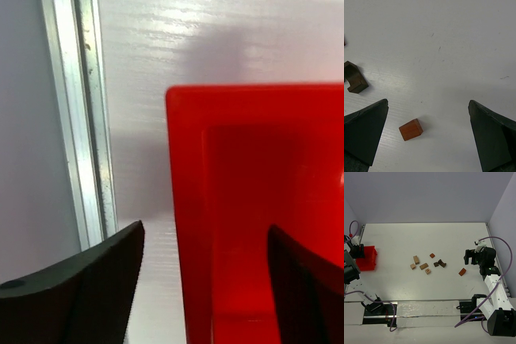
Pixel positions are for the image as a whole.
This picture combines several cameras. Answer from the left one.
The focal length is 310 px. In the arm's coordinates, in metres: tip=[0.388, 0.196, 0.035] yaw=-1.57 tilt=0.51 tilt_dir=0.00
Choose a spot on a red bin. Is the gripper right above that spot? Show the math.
Red bin: at (296, 104)
Going straight down, the gripper lands at: (203, 229)
Offset right in the picture ≈ 0.028 m
Offset up in the picture ≈ 0.062 m
Picture right, in the arm's axes = (cos(yaw), sin(yaw)) = (cos(-1.57), sin(-1.57)) = (0.001, -1.000)
Picture up, in the arm's axes = (-sin(yaw), cos(yaw)) = (1.000, 0.001)
Move = offset right × picture right + offset up × picture up = 0.028 × (0.001, -1.000) + 0.062 × (1.000, 0.001) = (0.062, -0.028) m
New position = tip + move = (0.388, 0.196) + (0.062, -0.028) = (0.450, 0.168) m
Length of the move = √(0.062² + (-0.028)²) = 0.068 m
Lined up (within 0.02 m)? 0.068 ≥ 0.02, so no
